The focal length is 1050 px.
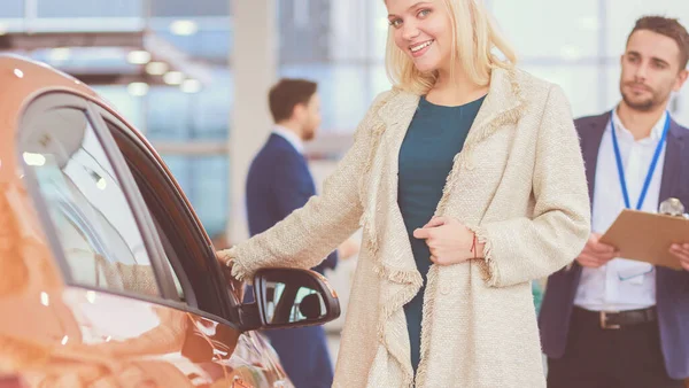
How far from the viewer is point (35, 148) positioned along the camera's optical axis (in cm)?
127

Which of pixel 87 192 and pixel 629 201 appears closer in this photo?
pixel 87 192

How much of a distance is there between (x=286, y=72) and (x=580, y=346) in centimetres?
987

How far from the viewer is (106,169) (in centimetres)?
159

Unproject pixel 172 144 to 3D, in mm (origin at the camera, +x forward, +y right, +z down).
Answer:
(13961, -2274, -662)

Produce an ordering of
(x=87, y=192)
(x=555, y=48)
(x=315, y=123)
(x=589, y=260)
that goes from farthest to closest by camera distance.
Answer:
(x=555, y=48), (x=315, y=123), (x=589, y=260), (x=87, y=192)

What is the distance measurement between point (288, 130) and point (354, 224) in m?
2.67

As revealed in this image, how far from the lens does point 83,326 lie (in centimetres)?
115

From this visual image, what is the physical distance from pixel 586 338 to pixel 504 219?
4.32ft

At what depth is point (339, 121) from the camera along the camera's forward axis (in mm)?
12758

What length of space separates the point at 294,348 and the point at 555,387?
1.63 metres

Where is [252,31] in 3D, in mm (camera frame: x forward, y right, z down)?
(12539, -1100, -1933)

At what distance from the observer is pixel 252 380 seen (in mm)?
1822

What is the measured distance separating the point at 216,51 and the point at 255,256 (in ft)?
39.5

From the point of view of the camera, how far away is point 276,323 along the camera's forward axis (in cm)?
203

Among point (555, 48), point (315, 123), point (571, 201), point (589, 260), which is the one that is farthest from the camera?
point (555, 48)

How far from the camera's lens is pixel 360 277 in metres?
2.12

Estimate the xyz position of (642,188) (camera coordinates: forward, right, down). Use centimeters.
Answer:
(313, 89, -2)

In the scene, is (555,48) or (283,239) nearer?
(283,239)

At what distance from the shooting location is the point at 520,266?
1.95m

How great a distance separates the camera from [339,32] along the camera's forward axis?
12.9 m

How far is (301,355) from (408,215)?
106 inches
